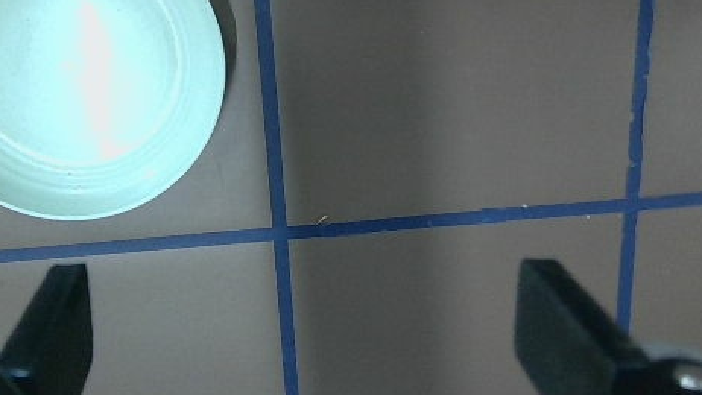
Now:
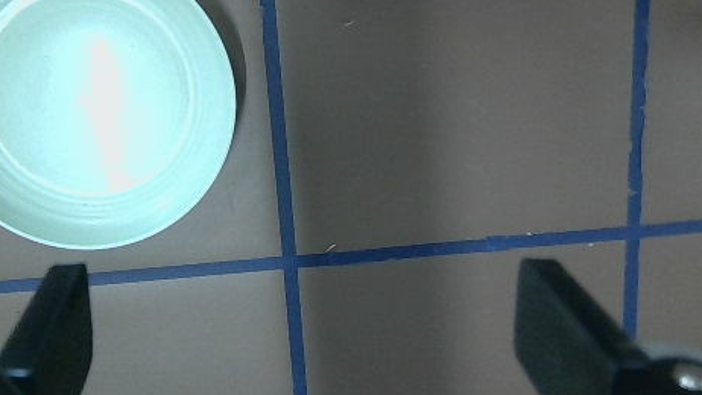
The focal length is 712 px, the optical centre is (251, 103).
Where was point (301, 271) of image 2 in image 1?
[292, 242]
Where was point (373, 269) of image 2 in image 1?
[365, 241]
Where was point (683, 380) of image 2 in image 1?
on the gripper
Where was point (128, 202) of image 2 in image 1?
[114, 172]
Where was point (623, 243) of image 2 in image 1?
[621, 216]
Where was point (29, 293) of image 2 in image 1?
[13, 265]
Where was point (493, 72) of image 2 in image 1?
[492, 39]
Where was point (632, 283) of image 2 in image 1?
[629, 256]
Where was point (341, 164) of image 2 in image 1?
[334, 134]
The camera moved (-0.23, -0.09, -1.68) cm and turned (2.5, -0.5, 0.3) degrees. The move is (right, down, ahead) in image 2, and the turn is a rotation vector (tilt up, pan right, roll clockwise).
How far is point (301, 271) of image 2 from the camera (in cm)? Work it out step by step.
Match in image 1: (292, 242)
Lens distortion: small
With the camera's turn undone = (292, 242) rotated by (-2.5, 0.5, -0.3) degrees = (299, 274)
Disparity in y = 274 − 271 = 3 px, too small to triangulate
Depth by eye ≈ 50.1 cm
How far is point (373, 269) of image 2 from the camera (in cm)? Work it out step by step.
Match in image 1: (365, 241)
Lens distortion: small
With the camera's turn undone = (365, 241) rotated by (-2.5, 0.5, -0.3) degrees = (373, 273)
Disparity in y = 273 − 269 = 4 px, too small to triangulate
Depth by eye ≈ 50.0 cm
